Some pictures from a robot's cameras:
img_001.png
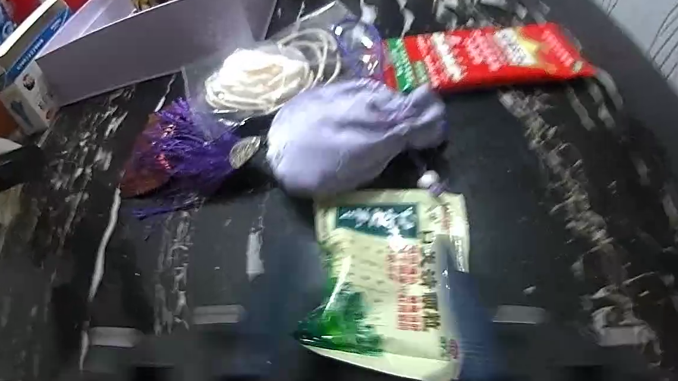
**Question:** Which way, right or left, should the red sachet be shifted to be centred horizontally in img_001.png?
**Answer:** Left.

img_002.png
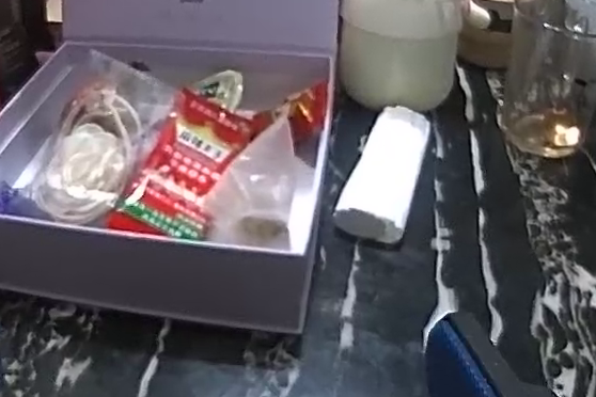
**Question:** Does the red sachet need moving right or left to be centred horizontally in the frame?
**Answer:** Right.

